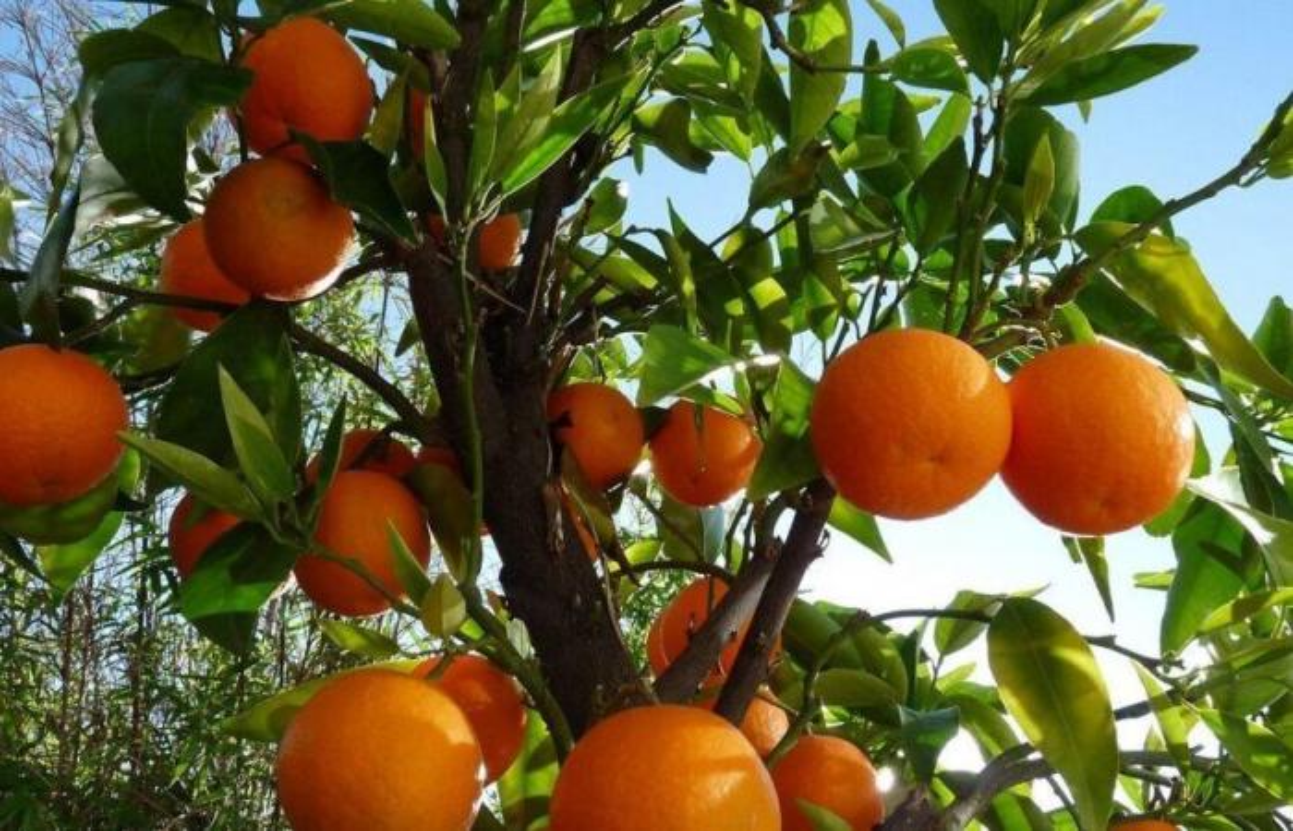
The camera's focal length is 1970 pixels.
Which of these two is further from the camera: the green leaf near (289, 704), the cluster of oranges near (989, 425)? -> The green leaf
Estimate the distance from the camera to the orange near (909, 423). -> About 69.9 centimeters
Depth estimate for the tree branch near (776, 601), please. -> About 81.8 centimeters
